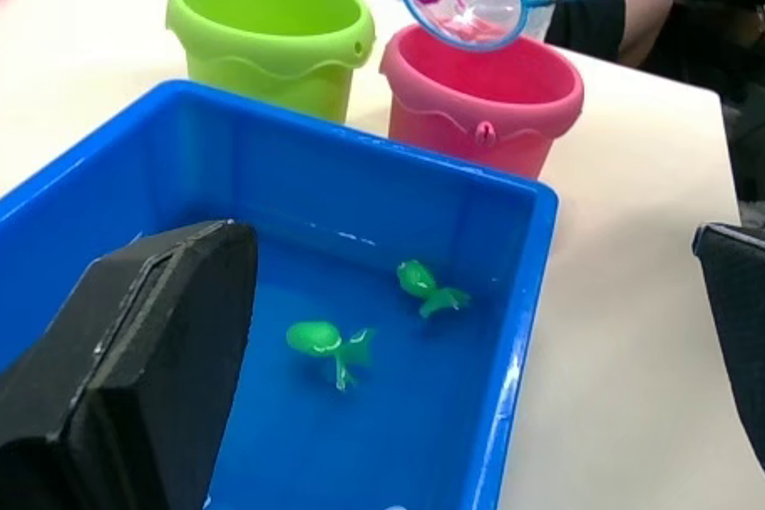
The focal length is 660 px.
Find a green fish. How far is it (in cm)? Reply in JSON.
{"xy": [308, 338], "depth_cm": 28.0}
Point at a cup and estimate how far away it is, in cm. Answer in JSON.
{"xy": [305, 59], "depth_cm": 33.8}
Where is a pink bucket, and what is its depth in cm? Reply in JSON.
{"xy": [491, 109], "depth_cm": 32.3}
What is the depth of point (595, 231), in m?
0.419
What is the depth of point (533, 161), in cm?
35.4
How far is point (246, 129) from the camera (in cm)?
31.0
